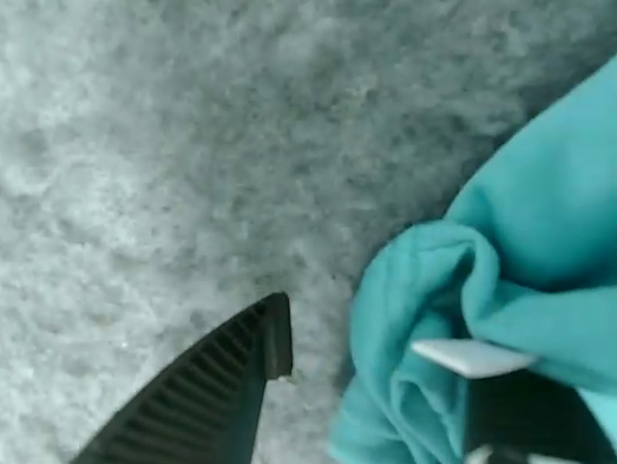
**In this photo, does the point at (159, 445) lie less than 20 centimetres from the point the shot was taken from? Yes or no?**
yes

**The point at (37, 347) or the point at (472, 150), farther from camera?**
the point at (37, 347)

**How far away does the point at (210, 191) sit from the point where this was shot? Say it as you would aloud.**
twelve centimetres

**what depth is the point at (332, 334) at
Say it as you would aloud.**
thirteen centimetres

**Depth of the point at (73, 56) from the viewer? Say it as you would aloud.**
eleven centimetres

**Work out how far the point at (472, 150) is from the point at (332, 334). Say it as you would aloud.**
six centimetres

